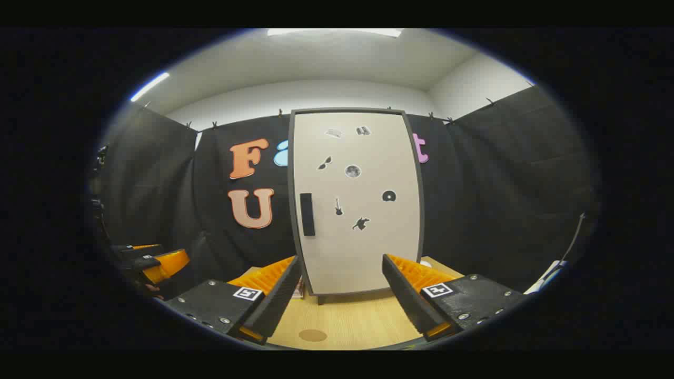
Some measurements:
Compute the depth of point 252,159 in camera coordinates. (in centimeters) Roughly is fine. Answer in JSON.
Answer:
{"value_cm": 102}
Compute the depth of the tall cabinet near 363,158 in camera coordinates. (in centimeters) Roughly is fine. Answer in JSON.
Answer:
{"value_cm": 51}
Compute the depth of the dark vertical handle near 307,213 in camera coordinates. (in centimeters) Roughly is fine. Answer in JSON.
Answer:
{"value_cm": 48}
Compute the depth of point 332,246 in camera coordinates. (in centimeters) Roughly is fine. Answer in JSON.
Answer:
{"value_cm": 49}
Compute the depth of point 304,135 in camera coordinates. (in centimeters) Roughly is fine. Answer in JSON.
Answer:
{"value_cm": 50}
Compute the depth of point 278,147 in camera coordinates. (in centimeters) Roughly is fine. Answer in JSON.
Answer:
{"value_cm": 104}
